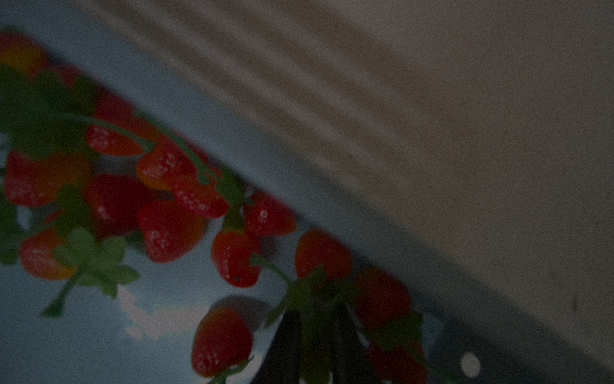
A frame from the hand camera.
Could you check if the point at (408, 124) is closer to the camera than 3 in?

No.

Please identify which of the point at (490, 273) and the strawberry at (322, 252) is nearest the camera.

The strawberry at (322, 252).

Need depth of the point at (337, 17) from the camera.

About 5 in.

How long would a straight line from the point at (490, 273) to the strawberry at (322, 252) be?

About 4 in.

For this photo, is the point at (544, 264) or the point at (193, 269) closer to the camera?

The point at (193, 269).

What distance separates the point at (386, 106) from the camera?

About 5 in.

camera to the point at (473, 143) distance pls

About 5 in.

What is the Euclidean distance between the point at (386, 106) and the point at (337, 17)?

About 2 in.

